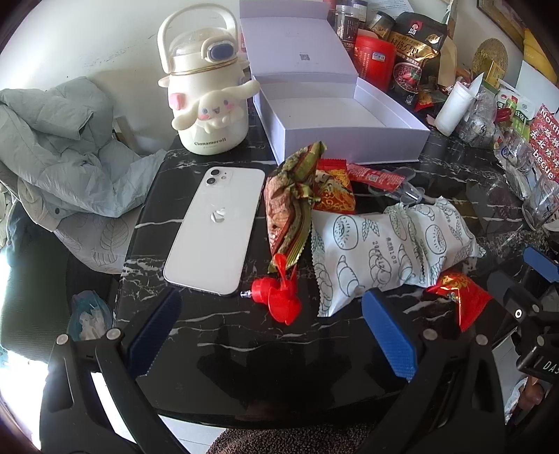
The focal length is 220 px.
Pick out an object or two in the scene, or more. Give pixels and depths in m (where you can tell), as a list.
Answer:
- grey jacket (62, 150)
- Cinnamoroll bottle (205, 87): 0.183 m
- white phone (217, 227): 0.198 m
- black marble table (244, 349): 0.143 m
- small red fan (280, 297): 0.134 m
- brown-green snack bag (290, 198): 0.146 m

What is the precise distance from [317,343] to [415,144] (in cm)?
28.7

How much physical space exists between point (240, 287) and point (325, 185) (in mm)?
123

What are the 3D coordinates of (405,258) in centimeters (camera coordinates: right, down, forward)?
(10.2, 2.7, 14.0)

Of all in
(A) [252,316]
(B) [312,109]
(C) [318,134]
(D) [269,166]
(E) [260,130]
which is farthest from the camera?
(B) [312,109]

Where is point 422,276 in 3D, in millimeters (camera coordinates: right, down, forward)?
(126, 44, 145)

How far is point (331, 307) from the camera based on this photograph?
0.469 feet

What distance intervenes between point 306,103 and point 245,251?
1.066ft

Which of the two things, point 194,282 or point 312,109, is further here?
point 312,109

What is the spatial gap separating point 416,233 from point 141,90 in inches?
34.50

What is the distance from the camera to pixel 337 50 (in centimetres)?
34.6

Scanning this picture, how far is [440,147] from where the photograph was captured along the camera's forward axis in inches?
12.21

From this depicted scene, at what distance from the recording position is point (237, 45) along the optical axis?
168 mm

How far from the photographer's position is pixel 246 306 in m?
0.163

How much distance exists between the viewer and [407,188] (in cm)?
19.7

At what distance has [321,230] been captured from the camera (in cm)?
16.7

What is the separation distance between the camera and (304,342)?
0.146 meters

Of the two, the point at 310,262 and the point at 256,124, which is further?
the point at 256,124
